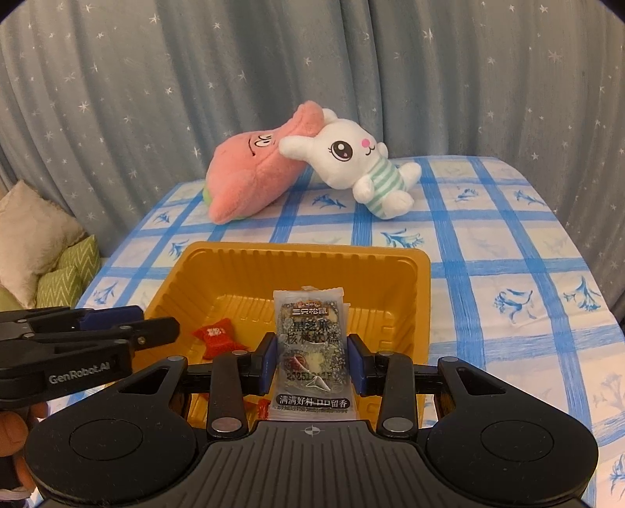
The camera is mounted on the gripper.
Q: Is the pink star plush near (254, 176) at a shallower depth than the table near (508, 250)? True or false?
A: False.
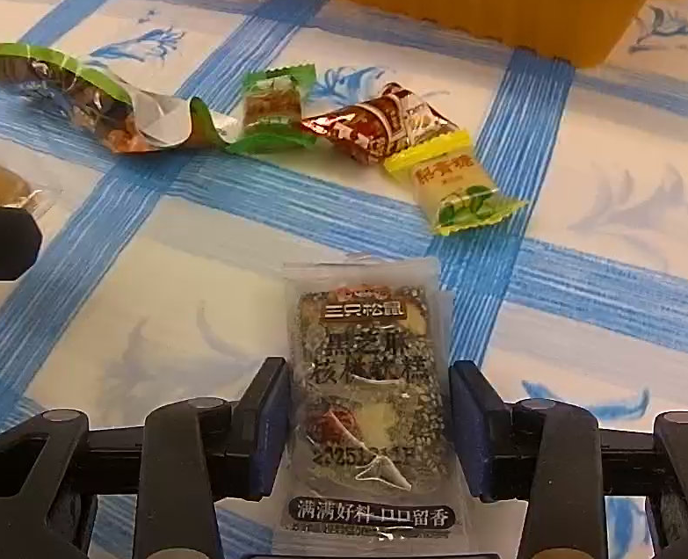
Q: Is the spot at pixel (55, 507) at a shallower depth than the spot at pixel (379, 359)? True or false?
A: True.
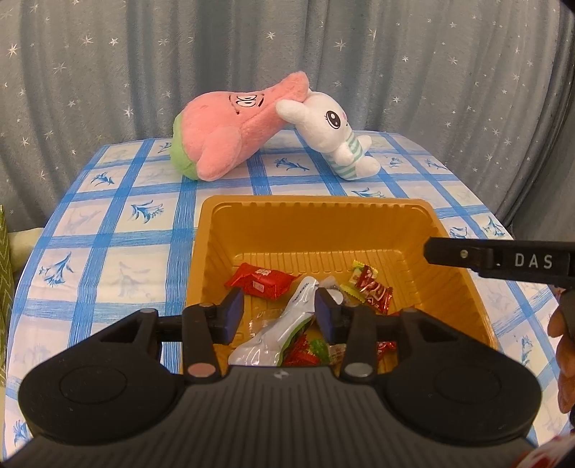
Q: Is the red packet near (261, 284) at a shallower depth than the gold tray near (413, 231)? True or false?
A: True.
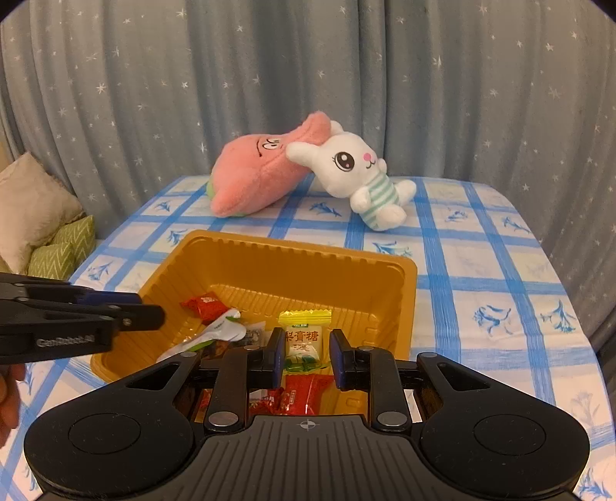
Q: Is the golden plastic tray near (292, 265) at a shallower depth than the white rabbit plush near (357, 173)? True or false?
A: True.
